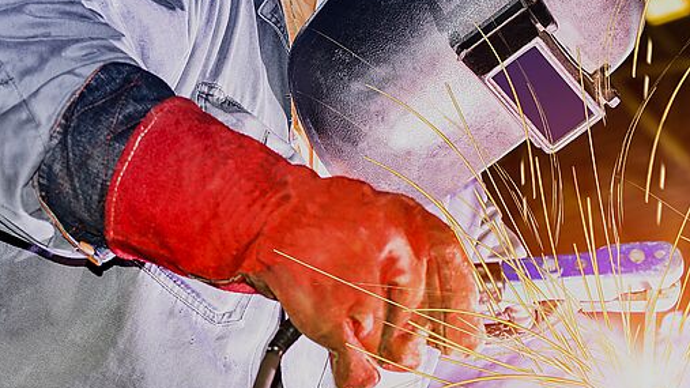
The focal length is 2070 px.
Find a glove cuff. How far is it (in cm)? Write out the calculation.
Position in the image: (192, 194)
Opposite edges: (105, 204), (287, 181)
Apparent size = √((287 − 105)² + (204 − 181)²) = 183 px
Physical size ≈ 12.6 cm
Depth = focal length × physical size ÷ apparent size = 2070 × 12.6 ÷ 183 = 142.5 cm
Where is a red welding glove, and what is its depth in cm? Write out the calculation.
Position in the image: (293, 241)
Opposite edges: (121, 157), (475, 331)
Apparent size = √((475 − 121)² + (331 − 157)²) = 394 px
Physical size ≈ 26.9 cm
Depth = focal length × physical size ÷ apparent size = 2070 × 26.9 ÷ 394 = 141.3 cm
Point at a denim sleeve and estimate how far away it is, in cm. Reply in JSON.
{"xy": [49, 56], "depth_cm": 147.7}
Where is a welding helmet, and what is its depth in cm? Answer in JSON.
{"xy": [467, 19], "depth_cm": 161.8}
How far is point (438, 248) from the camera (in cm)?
141.8
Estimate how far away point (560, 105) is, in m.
1.626
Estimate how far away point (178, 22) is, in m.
1.659
